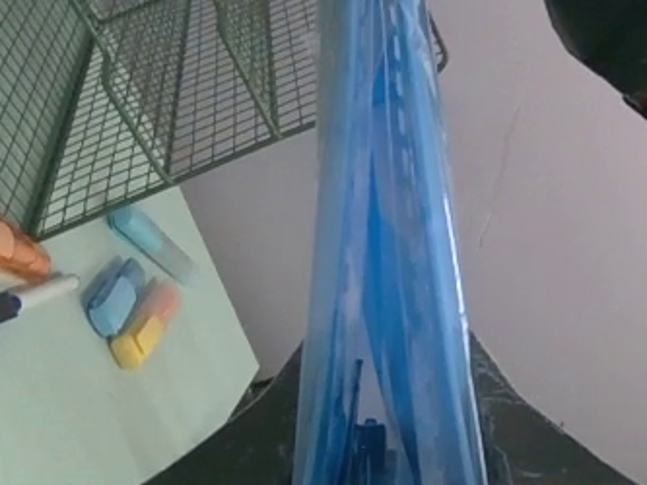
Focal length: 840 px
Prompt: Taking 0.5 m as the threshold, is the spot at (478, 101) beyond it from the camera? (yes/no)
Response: yes

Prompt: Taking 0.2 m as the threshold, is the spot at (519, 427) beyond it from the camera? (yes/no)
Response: no

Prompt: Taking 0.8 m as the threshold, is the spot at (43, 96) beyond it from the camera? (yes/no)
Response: no

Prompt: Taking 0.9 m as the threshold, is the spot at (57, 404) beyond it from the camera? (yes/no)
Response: no

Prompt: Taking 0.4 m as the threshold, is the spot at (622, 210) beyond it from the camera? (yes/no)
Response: yes

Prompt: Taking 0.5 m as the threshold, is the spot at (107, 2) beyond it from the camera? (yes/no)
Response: yes

